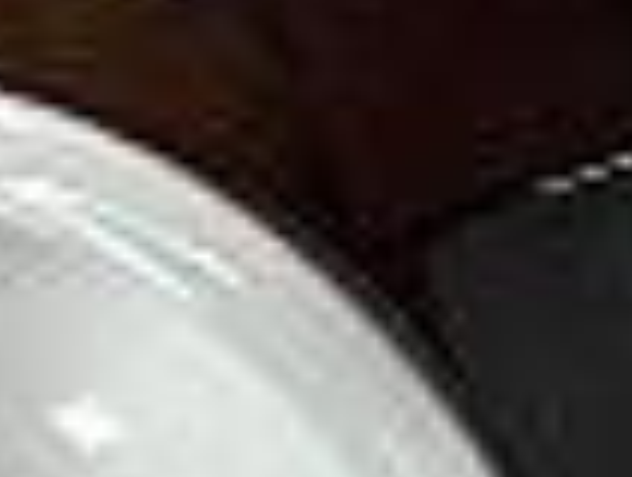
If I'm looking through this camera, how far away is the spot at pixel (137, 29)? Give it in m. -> 1.063
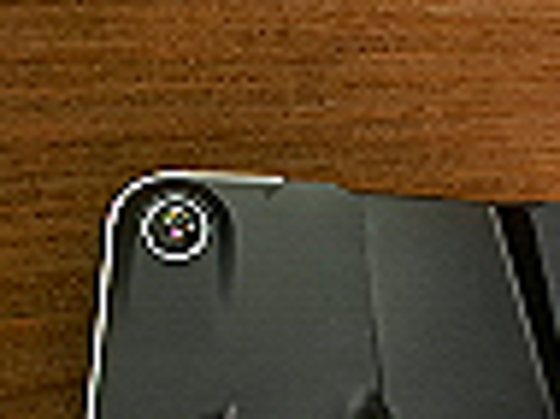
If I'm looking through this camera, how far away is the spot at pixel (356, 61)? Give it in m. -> 0.868
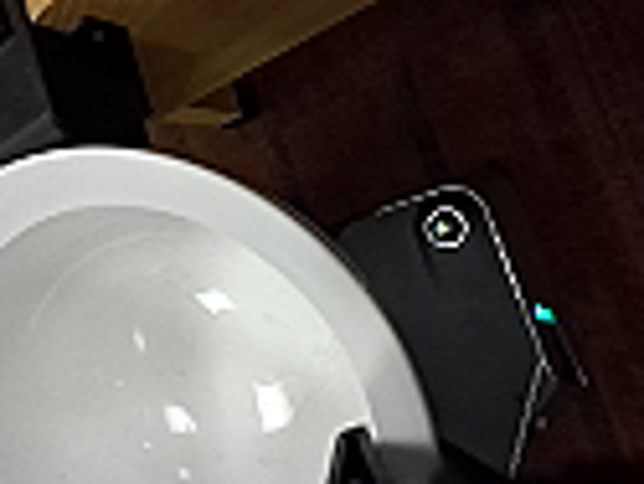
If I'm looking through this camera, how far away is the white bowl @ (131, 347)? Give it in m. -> 0.172
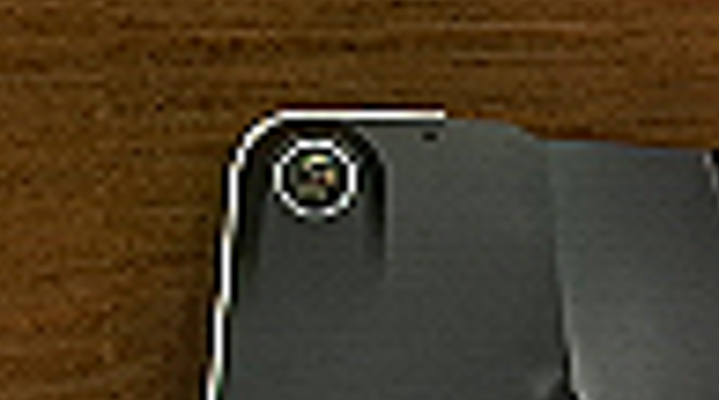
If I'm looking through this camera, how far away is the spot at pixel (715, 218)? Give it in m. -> 0.522
